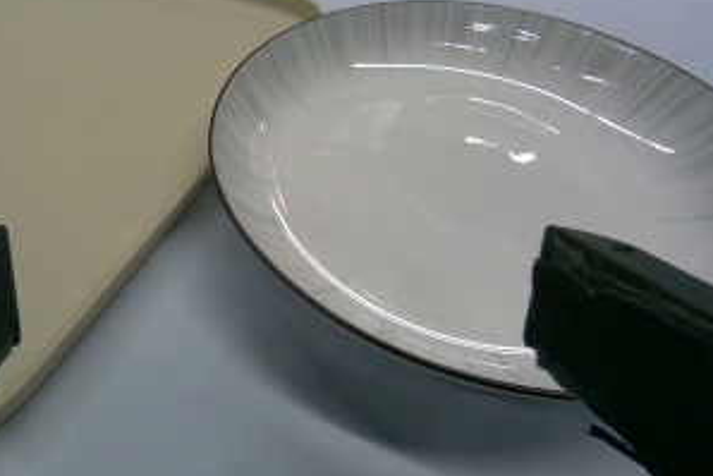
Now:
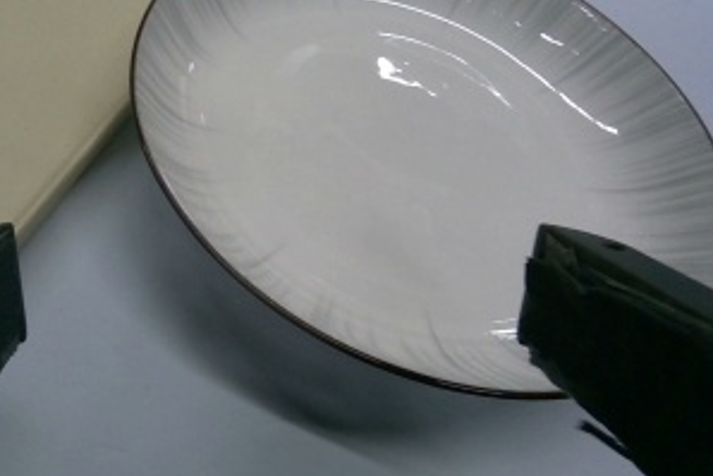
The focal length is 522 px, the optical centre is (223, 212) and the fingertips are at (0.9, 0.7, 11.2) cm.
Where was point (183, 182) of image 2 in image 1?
[257, 226]
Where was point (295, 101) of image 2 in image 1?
[356, 158]
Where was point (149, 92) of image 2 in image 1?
[224, 153]
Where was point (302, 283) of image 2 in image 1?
[367, 307]
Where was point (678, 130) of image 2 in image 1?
out of view
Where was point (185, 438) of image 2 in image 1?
[263, 449]
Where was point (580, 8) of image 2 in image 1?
[626, 50]
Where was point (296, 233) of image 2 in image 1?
[360, 266]
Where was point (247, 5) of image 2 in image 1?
[309, 82]
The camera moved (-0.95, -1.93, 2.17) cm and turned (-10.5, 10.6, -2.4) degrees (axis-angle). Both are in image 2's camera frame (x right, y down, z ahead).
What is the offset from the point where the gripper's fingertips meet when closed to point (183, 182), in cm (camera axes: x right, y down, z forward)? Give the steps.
Match in image 1: (257, 226)
Lens distortion: small
Without the rotation = (257, 226) rotated by (10.5, -10.6, 2.4) degrees = (161, 129)
Shift in y = 129 - 182 = -53 px
Pixels from centre = 129 - 212 = -83 px
Depth = (focal length · move down - pixels from centre · move ahead) / shift = (522 · (-1.93) - (-83) · 2.17) / (-53) = (-1007.46 - (-180.11)) / (-53) = -827.35 / (-53) = 15.6 cm
Right of the camera = (x - centre x) · depth / focal length = (183 - 223) · 15.6 / 522 = -1.2 cm
Down from the camera = (y - centre y) · depth / focal length = (182 - 212) · 15.6 / 522 = -0.9 cm
From the fingertips = (right, down, depth) - fingertips = (-1.2, -0.9, 15.6) - (0.9, 0.7, 11.2) = (-2.1, -1.6, 4.4) cm
Between the fingers? no
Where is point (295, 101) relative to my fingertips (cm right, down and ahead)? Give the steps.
Match in image 1: (356, 158)
Lens distortion: small
Without the rotation = (356, 158) rotated by (10.5, -10.6, 2.4) degrees = (263, 65)
Shift in y = 65 - 101 = -36 px
Pixels from centre = 65 - 212 = -147 px
Depth = (focal length · move down - pixels from centre · move ahead) / shift = (522 · (-1.93) - (-147) · 2.17) / (-36) = (-1007.46 - (-318.99)) / (-36) = -688.47 / (-36) = 19.1 cm
Right of the camera = (x - centre x) · depth / focal length = (295 - 223) · 19.1 / 522 = 2.6 cm
Down from the camera = (y - centre y) · depth / focal length = (101 - 212) · 19.1 / 522 = -4.1 cm
From the fingertips = (right, down, depth) - fingertips = (2.6, -4.1, 19.1) - (0.9, 0.7, 11.2) = (1.7, -4.8, 7.9) cm
Between the fingers? no
